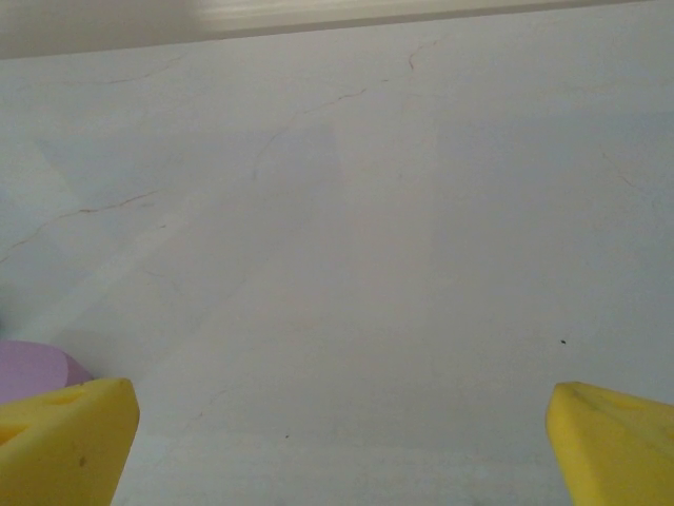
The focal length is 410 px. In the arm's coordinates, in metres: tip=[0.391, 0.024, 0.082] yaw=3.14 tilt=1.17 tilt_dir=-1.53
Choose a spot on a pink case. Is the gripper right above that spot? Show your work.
Pink case: pixel (32, 368)
Where the gripper would land: (360, 473)
Error right in the image ≈ -0.127 m
Error up in the image ≈ 0.033 m
Image right, in the arm's axes = (cos(yaw), sin(yaw)) = (cos(3.14), sin(3.14)) = (-1.000, 0.002)
Image up, in the arm's axes = (-sin(yaw), cos(yaw)) = (-0.002, -1.000)
Move = error right × image right + error up × image up = -0.127 × (-1.000, 0.002) + 0.033 × (-0.002, -1.000) = (0.127, -0.033) m
New position = tip + move = (0.391, 0.024) + (0.127, -0.033) = (0.518, -0.009) m
Distance to move = √(0.127² + (-0.033)²) = 0.131 m
Lined up (within 0.02 m)? 0.131 ≥ 0.02, so no
